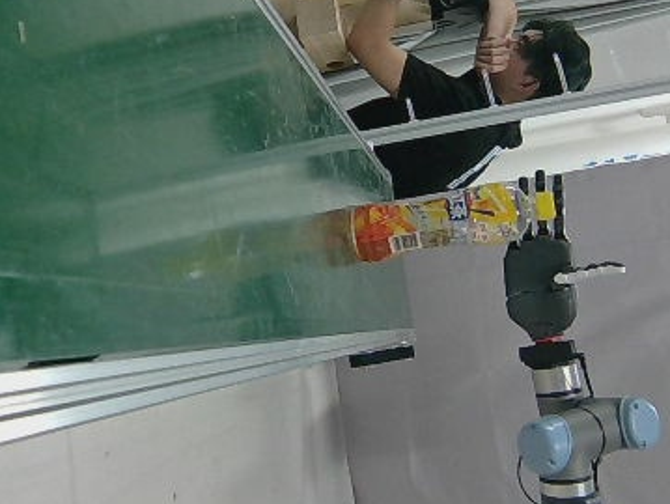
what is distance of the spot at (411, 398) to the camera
1.77 m
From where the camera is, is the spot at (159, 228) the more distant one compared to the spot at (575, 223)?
No
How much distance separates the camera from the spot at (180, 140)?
0.38 m
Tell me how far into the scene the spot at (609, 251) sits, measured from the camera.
1.73 m
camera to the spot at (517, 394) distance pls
1.73 m
